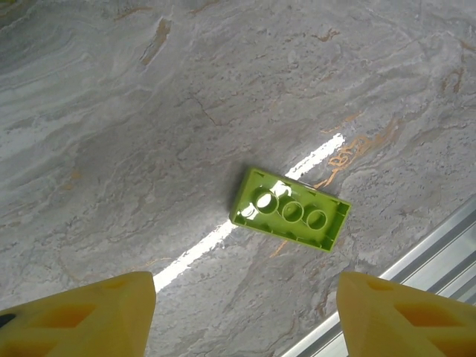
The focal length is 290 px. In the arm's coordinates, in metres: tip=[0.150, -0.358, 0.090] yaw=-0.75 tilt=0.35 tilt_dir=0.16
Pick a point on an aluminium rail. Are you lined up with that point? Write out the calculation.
Aluminium rail: at (439, 252)
Where the gripper would land: (216, 218)
Offset right in the picture ≈ 0.160 m
Offset up in the picture ≈ -0.038 m
Picture right, in the arm's axes = (cos(yaw), sin(yaw)) = (cos(-0.75), sin(-0.75)) = (0.732, -0.682)
Picture up, in the arm's axes = (-sin(yaw), cos(yaw)) = (0.682, 0.732)
Move = offset right × picture right + offset up × picture up = 0.160 × (0.732, -0.682) + (-0.038) × (0.682, 0.732) = (0.091, -0.137) m
Target = tip + move = (0.150, -0.358) + (0.091, -0.137) = (0.241, -0.495) m
Length of the move = √(0.091² + (-0.137)²) = 0.164 m
Lined up (within 0.02 m)? 0.164 ≥ 0.02, so no
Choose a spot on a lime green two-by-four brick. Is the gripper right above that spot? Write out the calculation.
Lime green two-by-four brick: at (290, 212)
Where the gripper would land: (216, 218)
Offset right in the picture ≈ 0.042 m
Offset up in the picture ≈ 0.003 m
Picture right, in the arm's axes = (cos(yaw), sin(yaw)) = (cos(-0.75), sin(-0.75)) = (0.732, -0.682)
Picture up, in the arm's axes = (-sin(yaw), cos(yaw)) = (0.682, 0.732)
Move = offset right × picture right + offset up × picture up = 0.042 × (0.732, -0.682) + 0.003 × (0.682, 0.732) = (0.033, -0.026) m
Target = tip + move = (0.150, -0.358) + (0.033, -0.026) = (0.183, -0.384) m
Length of the move = √(0.033² + (-0.026)²) = 0.042 m
Lined up (within 0.02 m)? 0.042 ≥ 0.02, so no
